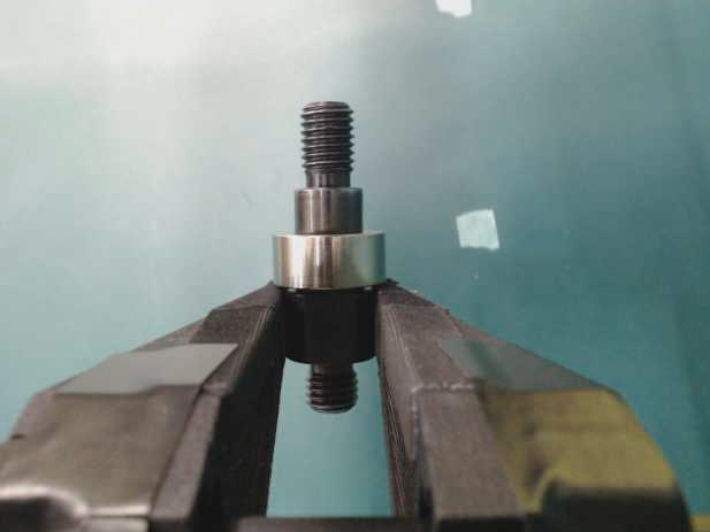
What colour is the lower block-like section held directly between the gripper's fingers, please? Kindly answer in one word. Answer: Black
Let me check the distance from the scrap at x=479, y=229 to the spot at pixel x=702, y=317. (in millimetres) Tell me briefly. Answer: I'd say 67 mm.
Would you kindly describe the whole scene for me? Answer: A gripper with two dark, tape-covered fingers is holding a metal part with threads at both ends and a shiny ring around its middle. Behind it is a smooth blue-green surface with a couple of small pale patches on it. Light reflects off the surface, mostly towards the upper left.
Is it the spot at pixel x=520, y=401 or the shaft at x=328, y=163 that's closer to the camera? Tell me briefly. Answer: The spot at pixel x=520, y=401 is nearer the lens.
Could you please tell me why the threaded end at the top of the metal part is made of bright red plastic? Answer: The threaded end at the top is actually dark and metallic, not bright red plastic.
